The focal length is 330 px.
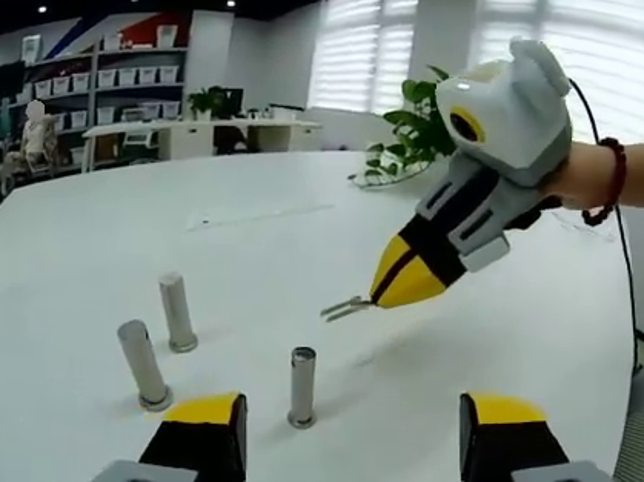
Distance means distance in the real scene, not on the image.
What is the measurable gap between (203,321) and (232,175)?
59.1cm

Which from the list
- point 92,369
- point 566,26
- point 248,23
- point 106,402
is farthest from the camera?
point 248,23

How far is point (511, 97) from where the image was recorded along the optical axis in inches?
5.39

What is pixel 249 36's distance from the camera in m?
4.78

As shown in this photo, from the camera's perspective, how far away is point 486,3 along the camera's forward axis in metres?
1.98

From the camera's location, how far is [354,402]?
0.697ft

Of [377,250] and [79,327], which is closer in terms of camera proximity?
[79,327]

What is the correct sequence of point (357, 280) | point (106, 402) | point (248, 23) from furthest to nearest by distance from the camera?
point (248, 23)
point (357, 280)
point (106, 402)

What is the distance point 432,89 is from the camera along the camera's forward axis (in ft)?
2.60

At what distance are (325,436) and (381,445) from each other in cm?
3.8

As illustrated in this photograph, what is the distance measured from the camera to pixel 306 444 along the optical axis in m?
0.18

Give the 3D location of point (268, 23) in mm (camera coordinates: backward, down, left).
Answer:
(-4861, -3905, 1039)

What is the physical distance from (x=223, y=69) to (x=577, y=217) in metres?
5.37

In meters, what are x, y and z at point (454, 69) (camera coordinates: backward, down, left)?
(-2.418, -1.531, -1.129)

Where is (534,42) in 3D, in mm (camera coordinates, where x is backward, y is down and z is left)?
(-122, -109, -110)

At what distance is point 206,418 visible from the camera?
83mm

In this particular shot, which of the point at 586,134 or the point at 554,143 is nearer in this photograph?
the point at 554,143

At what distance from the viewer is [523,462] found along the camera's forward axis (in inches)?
2.18

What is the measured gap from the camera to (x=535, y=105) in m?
0.13

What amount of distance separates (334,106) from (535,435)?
4.20 m

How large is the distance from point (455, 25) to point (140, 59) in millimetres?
4320

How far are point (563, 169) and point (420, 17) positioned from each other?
10.867 feet

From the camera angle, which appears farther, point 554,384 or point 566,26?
point 566,26
